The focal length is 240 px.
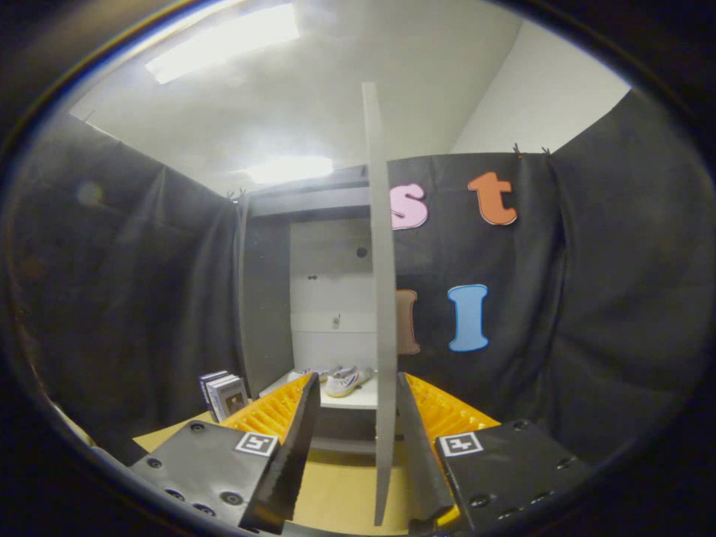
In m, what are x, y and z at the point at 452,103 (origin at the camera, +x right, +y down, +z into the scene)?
(0.696, -1.463, 1.342)

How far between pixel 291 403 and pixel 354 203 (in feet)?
1.759

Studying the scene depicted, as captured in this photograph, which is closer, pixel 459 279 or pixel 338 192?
pixel 338 192

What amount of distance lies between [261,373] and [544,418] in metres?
1.069

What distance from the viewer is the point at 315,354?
80.5 centimetres

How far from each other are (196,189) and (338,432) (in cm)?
136.4

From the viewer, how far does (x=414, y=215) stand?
89.5 cm

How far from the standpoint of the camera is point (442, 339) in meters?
0.820

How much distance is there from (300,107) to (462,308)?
1971mm

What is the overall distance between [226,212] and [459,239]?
4.107 feet

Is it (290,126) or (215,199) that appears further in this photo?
(290,126)

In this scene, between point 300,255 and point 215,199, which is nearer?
point 300,255

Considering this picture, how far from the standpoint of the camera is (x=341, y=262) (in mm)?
837

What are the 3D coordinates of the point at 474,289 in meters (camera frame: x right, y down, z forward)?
(0.411, 0.083, 0.791)

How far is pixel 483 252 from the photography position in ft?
2.593

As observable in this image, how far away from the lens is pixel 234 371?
1.138 metres

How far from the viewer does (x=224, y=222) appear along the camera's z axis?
49.03 inches

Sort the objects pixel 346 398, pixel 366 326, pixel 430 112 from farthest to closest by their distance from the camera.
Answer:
pixel 430 112 > pixel 366 326 > pixel 346 398

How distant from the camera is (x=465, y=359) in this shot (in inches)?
30.68

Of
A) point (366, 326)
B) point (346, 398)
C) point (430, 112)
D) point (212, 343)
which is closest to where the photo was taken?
point (346, 398)

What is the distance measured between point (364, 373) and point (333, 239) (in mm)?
527

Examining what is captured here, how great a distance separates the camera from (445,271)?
0.839m

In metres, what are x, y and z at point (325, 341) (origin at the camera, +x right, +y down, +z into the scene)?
(-0.114, 0.290, 0.806)
